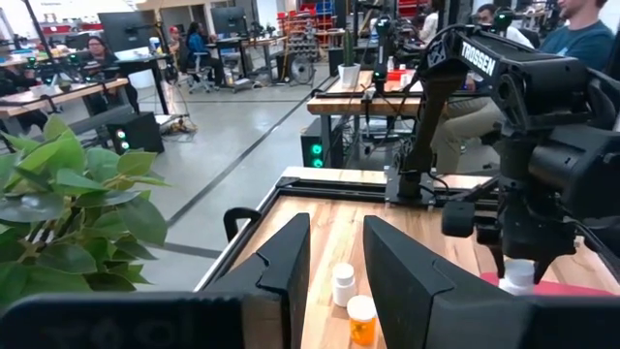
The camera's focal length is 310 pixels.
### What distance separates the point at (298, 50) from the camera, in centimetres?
I'd say 637.3cm.

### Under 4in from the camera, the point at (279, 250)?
Yes.

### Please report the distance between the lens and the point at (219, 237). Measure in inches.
Close to 87.6in.

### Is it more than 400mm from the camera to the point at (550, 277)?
Yes.

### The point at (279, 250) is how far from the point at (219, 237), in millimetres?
About 2279mm apart.

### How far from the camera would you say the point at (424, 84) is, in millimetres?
The camera is 583mm from the point at (424, 84).

